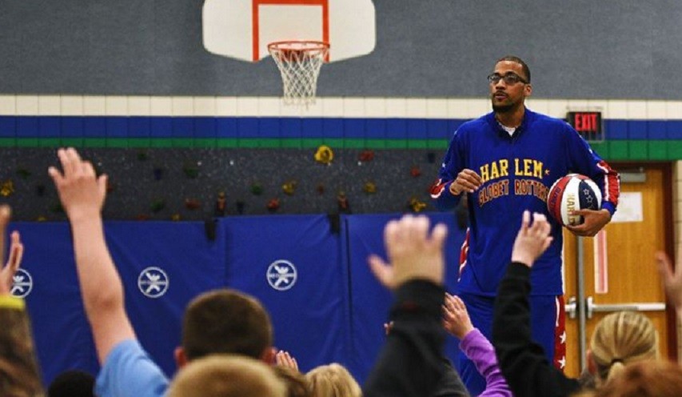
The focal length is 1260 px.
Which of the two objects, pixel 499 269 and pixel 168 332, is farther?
pixel 168 332

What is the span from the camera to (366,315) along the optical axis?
1289 cm

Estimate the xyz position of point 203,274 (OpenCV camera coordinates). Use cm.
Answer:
(-140, 78, 1280)

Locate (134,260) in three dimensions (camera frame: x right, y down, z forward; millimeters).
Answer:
(-2083, 626, 12703)

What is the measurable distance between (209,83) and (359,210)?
2.08m

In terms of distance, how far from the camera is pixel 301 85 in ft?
43.2

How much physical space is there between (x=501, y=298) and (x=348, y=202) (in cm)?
971

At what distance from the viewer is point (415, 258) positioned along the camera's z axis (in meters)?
2.77

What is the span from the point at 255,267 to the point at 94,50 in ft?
9.35

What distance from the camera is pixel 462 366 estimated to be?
7.74 metres

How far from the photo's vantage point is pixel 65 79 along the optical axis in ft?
43.1

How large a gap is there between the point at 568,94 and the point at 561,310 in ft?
21.5

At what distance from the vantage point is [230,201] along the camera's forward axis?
13.2 metres

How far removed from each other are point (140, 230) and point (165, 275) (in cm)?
53

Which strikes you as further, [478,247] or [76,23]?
[76,23]

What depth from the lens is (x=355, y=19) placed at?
12828 mm

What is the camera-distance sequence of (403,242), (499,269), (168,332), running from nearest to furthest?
(403,242) → (499,269) → (168,332)

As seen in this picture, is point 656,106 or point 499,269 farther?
point 656,106

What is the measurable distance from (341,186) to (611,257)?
3.14 metres

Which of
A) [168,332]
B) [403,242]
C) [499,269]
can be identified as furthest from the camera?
[168,332]

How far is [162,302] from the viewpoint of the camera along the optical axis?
41.7ft

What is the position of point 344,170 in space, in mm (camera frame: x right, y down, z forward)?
(43, -295, 13445)

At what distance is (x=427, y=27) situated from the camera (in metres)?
13.8
